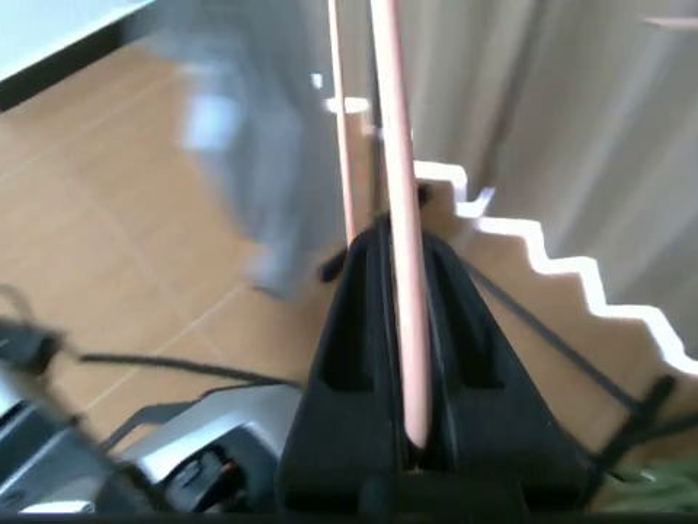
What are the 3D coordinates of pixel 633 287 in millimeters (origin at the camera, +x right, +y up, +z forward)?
(643, -58, 1044)

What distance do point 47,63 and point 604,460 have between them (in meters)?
1.912

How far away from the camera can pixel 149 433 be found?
33.30 inches

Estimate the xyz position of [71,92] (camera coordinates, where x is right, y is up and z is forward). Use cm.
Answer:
(-89.1, 54.5, 154.1)

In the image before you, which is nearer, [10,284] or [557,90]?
[557,90]

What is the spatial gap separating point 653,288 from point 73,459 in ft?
3.581

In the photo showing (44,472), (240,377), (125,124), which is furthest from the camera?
(125,124)

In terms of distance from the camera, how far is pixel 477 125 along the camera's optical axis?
104.1 cm

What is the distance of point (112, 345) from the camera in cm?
115.5

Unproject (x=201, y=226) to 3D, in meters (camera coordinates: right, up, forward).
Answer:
(-0.390, 0.093, 1.267)

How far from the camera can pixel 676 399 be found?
0.953 meters

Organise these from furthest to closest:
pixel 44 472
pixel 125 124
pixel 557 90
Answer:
pixel 125 124, pixel 557 90, pixel 44 472

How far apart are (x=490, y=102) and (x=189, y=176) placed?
834mm

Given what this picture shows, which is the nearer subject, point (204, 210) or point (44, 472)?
point (44, 472)

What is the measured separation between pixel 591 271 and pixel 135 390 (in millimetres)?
1097

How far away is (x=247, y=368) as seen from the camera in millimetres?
1093

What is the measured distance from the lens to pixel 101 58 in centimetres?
159.9

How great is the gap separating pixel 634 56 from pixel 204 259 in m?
1.007

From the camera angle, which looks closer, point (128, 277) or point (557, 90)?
point (557, 90)

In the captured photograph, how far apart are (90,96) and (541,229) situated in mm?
1422

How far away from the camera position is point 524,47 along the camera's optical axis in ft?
2.703

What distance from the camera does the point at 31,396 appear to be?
389 millimetres

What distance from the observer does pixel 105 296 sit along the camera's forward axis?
121.1 cm
